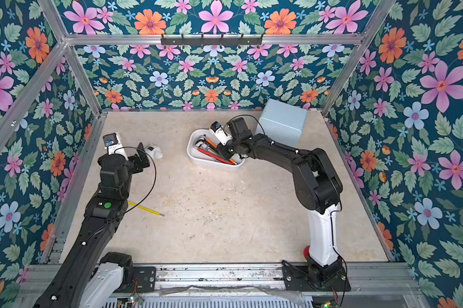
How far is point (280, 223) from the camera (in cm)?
87.3
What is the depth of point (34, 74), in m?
0.801
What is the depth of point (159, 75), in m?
1.109
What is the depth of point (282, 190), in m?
0.956
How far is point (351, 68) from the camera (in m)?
1.042
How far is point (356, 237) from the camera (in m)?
0.838
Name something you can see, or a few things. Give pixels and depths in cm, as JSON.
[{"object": "yellow hex key", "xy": [132, 203], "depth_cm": 91.3}, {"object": "black hook rail", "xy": [188, 39], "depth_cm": 93.4}, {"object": "small white figurine", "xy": [154, 150], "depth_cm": 102.8}]
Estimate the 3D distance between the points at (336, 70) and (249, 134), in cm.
60.4
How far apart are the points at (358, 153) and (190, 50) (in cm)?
84.5
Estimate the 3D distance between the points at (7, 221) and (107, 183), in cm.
40.3
